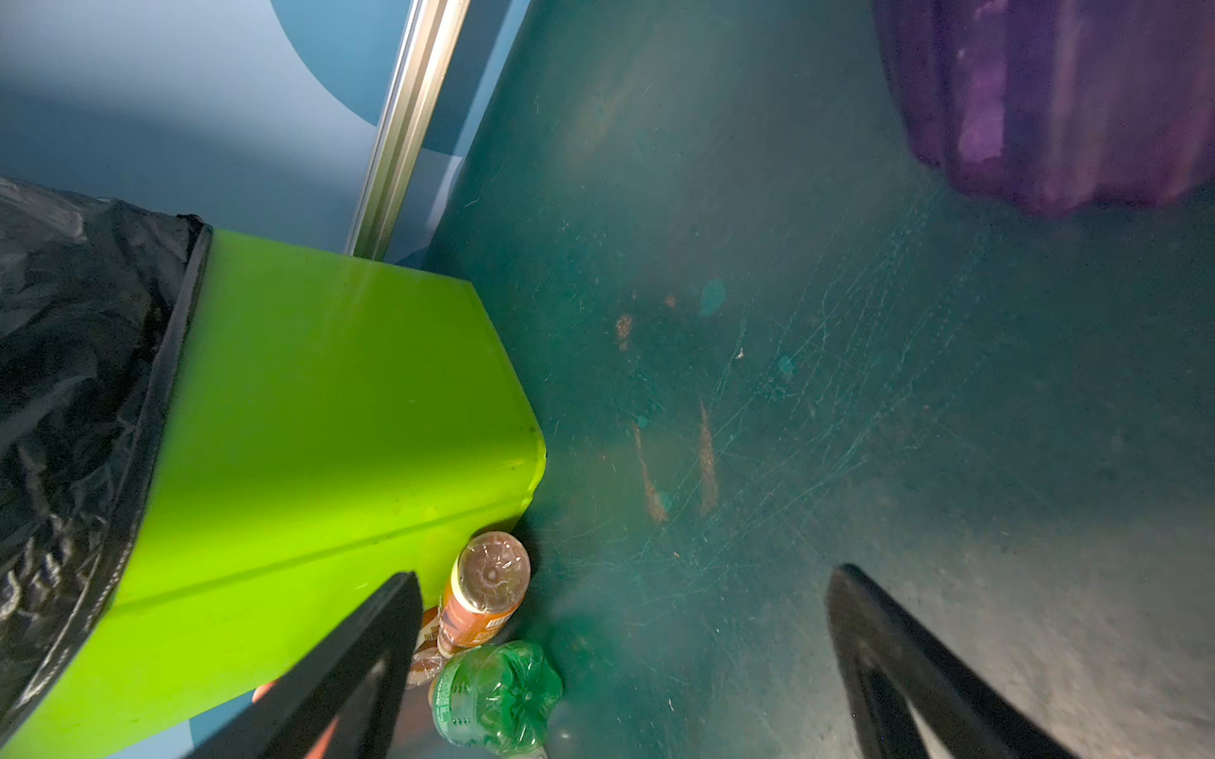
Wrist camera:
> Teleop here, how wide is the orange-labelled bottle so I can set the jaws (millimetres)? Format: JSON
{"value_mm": 52}
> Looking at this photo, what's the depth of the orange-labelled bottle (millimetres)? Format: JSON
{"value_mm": 307}
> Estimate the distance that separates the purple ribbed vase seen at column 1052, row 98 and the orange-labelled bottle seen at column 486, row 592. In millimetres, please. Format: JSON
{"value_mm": 355}
